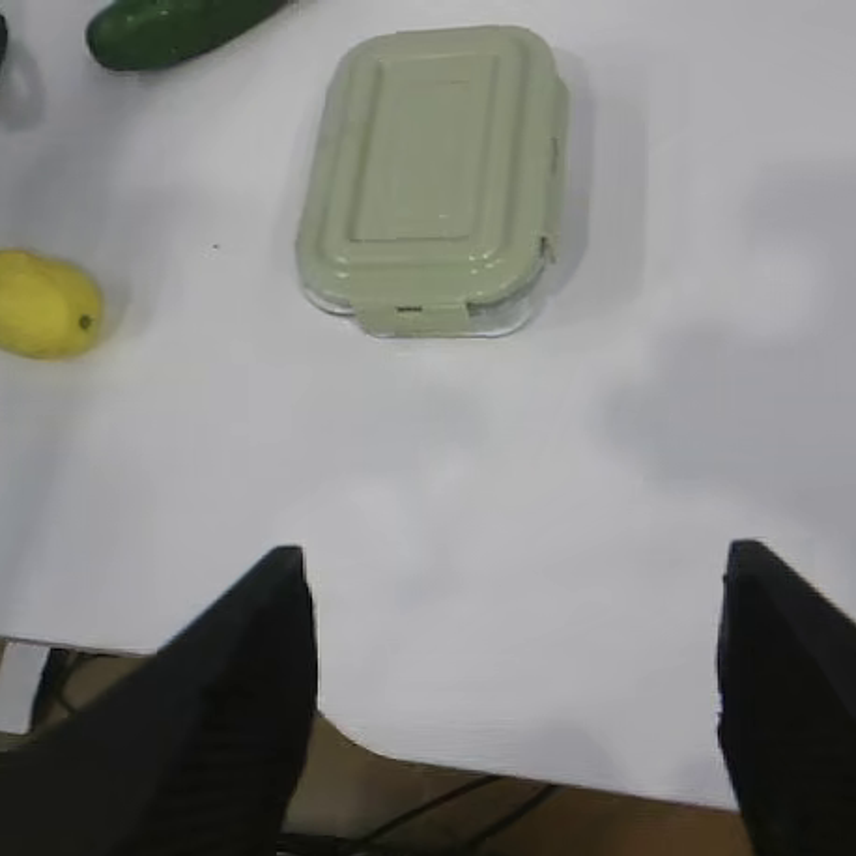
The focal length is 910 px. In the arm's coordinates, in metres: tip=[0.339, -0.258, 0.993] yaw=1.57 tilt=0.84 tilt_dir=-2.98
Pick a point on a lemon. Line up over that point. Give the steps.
Lemon: at (28, 303)
Going straight down, the gripper lands at: (615, 729)
Error right in the image: about -0.242 m
Error up in the image: about 0.181 m
Image right, in the arm's axes = (cos(yaw), sin(yaw)) = (cos(1.57), sin(1.57)) = (0.001, 1.000)
Image up, in the arm's axes = (-sin(yaw), cos(yaw)) = (-1.000, 0.001)
Move = error right * image right + error up * image up = -0.242 * (0.001, 1.000) + 0.181 * (-1.000, 0.001) = (-0.181, -0.242) m
New position = tip + move = (0.339, -0.258) + (-0.181, -0.242) = (0.158, -0.500) m
Distance to move = sqrt((-0.181)^2 + (-0.242)^2) = 0.302 m
Lined up before the move (within 0.02 m)? 0.302 >= 0.02, so no
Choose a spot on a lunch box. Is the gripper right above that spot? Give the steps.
Lunch box: at (436, 178)
Going straight down, the gripper lands at: (615, 729)
Error right in the image: about -0.057 m
Error up in the image: about 0.209 m
Image right, in the arm's axes = (cos(yaw), sin(yaw)) = (cos(1.57), sin(1.57)) = (0.001, 1.000)
Image up, in the arm's axes = (-sin(yaw), cos(yaw)) = (-1.000, 0.001)
Move = error right * image right + error up * image up = -0.057 * (0.001, 1.000) + 0.209 * (-1.000, 0.001) = (-0.209, -0.057) m
New position = tip + move = (0.339, -0.258) + (-0.209, -0.057) = (0.130, -0.315) m
Distance to move = sqrt((-0.209)^2 + (-0.057)^2) = 0.217 m
Lined up (within 0.02 m)? 0.217 >= 0.02, so no
